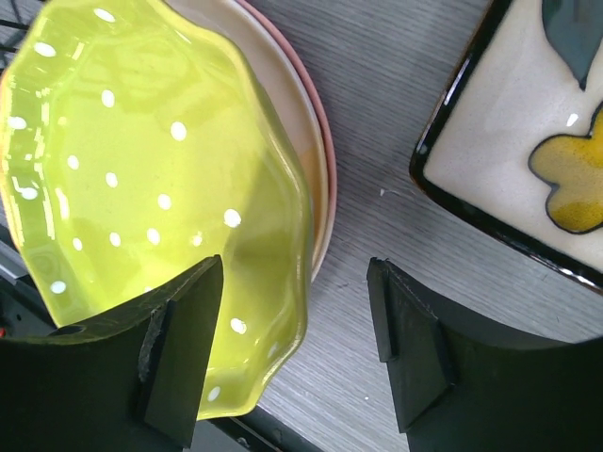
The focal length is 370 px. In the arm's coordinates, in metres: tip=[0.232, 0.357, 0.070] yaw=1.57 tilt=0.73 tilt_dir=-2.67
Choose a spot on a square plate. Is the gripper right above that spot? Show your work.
Square plate: pixel (513, 98)
Spot straight below the gripper: (296, 270)
Offset right in the image: about 0.071 m
Offset up in the image: about 0.065 m
Image right, in the arm's axes = (cos(yaw), sin(yaw)) = (cos(1.57), sin(1.57)) = (0.001, 1.000)
Image up, in the arm's axes = (-sin(yaw), cos(yaw)) = (-1.000, 0.001)
Move = offset right * image right + offset up * image up = 0.071 * (0.001, 1.000) + 0.065 * (-1.000, 0.001) = (-0.065, 0.071) m
New position = tip + move = (0.232, 0.357) + (-0.065, 0.071) = (0.167, 0.428) m
Length of the move = sqrt((-0.065)^2 + 0.071^2) = 0.096 m
Lined up (within 0.02 m)? 0.096 >= 0.02, so no
